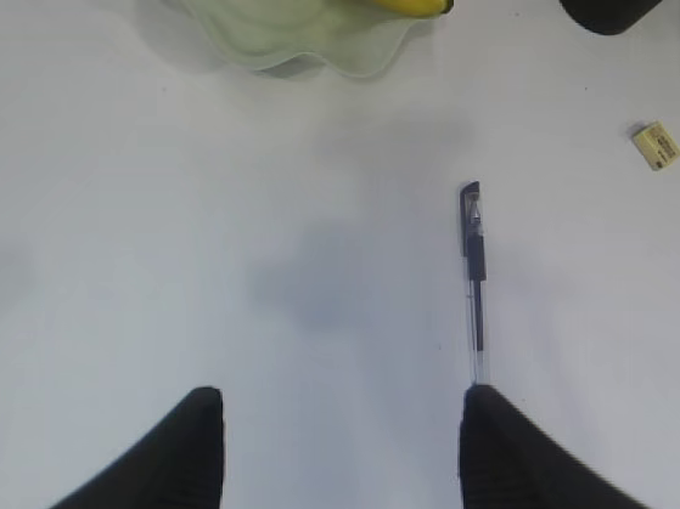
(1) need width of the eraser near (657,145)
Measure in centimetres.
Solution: 2.4 cm
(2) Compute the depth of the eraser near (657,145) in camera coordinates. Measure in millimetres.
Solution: 452 mm
